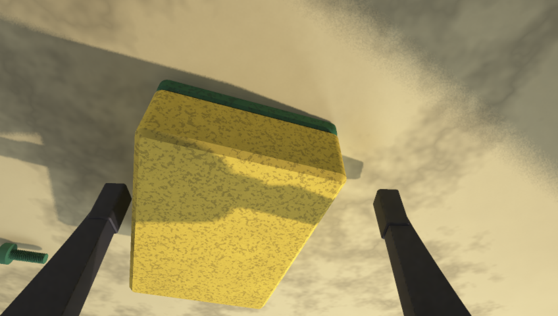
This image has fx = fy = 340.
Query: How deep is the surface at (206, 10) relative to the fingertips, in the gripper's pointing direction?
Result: 1.0 cm
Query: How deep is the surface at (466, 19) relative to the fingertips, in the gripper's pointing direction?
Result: 1.1 cm
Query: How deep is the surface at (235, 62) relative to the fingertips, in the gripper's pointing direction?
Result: 1.0 cm
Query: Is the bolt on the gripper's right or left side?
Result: left
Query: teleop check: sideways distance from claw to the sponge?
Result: left by 0.7 cm
